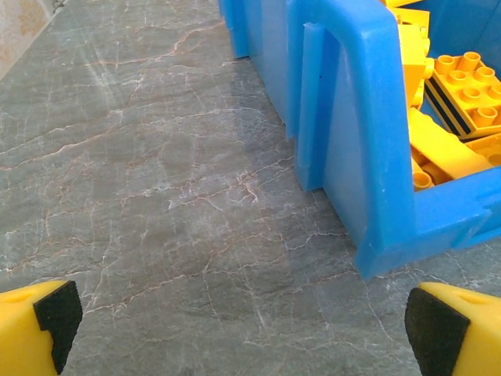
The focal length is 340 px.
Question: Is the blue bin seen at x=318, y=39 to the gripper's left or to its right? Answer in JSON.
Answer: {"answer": "right"}

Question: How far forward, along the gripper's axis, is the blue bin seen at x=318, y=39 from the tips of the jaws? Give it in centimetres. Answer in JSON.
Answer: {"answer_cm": 5}

